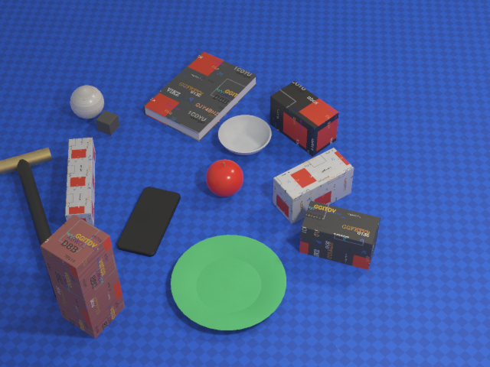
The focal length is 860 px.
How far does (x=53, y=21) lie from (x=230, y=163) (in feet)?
2.122

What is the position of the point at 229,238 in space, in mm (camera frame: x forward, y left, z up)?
(1506, 28, -96)

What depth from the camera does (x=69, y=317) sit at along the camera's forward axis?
140.3 centimetres

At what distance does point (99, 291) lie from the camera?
1.337 metres

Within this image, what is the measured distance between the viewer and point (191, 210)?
1.569m

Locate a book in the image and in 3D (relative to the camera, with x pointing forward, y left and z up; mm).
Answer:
(200, 95), at (1738, 91, 178)

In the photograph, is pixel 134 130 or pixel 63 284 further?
pixel 134 130

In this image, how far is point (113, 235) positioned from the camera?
1534mm

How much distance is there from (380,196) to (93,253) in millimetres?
575

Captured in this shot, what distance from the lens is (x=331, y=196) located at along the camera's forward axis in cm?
156.1

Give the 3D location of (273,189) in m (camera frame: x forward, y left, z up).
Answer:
(1.547, -0.052, -0.010)

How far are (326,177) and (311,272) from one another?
175 mm

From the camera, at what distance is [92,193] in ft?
5.129

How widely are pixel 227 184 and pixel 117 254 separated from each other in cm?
23.3

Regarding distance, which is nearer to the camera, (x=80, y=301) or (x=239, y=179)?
(x=80, y=301)

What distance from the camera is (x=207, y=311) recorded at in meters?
1.415

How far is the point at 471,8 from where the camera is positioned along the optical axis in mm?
1953

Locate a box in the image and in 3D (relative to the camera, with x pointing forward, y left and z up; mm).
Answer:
(312, 184), at (1512, -120, -2)

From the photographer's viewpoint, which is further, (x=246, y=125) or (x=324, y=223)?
(x=246, y=125)
